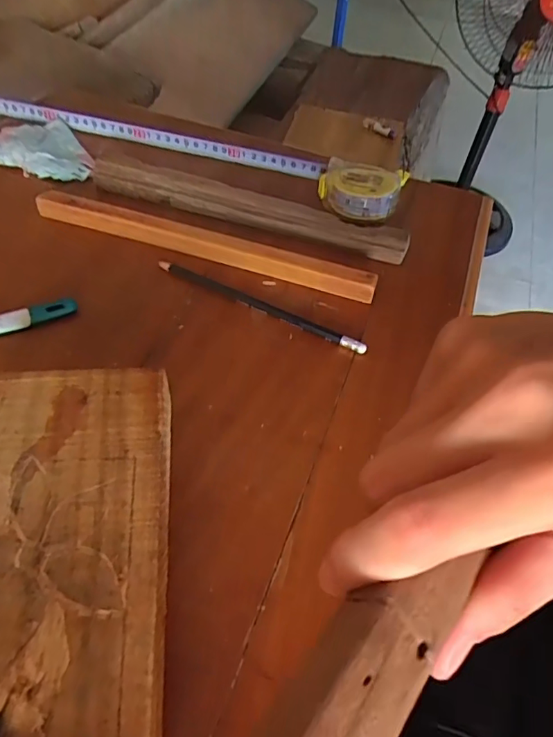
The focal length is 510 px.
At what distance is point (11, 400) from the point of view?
27.9cm

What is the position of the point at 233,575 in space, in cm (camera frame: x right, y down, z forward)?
(-2.2, 10.9, 26.8)

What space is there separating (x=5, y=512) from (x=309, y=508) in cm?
15.6

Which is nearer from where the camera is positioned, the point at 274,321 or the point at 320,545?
the point at 320,545

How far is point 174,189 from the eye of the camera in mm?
451

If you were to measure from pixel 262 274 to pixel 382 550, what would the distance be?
302 mm

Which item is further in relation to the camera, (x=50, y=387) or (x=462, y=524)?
(x=50, y=387)

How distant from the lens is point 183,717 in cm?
22.7

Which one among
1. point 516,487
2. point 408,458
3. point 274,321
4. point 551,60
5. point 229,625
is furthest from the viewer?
point 551,60

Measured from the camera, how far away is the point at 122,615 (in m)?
0.217

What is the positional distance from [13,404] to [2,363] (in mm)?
80

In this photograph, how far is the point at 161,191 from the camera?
0.455 meters

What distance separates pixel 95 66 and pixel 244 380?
84.5 cm

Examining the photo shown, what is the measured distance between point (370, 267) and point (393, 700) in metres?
0.357

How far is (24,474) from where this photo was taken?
0.831ft

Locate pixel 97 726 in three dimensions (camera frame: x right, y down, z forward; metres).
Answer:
(-0.068, 0.135, 0.193)

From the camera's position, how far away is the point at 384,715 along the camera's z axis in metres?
0.123

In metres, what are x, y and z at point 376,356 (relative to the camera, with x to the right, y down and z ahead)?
(0.072, -0.009, 0.369)

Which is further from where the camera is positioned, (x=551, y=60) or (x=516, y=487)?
(x=551, y=60)

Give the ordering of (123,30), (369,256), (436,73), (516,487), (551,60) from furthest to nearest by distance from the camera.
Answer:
(436,73) > (123,30) > (551,60) > (369,256) > (516,487)

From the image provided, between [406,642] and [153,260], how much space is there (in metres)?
0.352

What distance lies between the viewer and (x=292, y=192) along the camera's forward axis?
0.515m

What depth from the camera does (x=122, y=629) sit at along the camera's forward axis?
21.4cm
